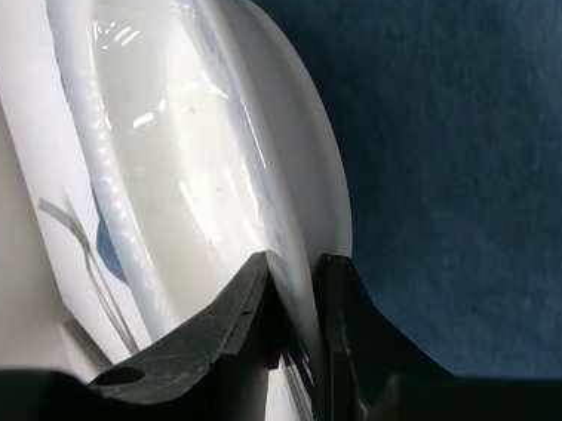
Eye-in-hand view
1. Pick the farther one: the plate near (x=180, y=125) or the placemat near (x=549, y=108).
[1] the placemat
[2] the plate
[2] the plate
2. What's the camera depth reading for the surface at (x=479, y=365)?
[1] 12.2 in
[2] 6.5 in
[2] 6.5 in
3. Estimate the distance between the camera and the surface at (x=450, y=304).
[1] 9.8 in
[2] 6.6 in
[2] 6.6 in
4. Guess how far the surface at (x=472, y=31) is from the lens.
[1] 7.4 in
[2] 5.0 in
[2] 5.0 in
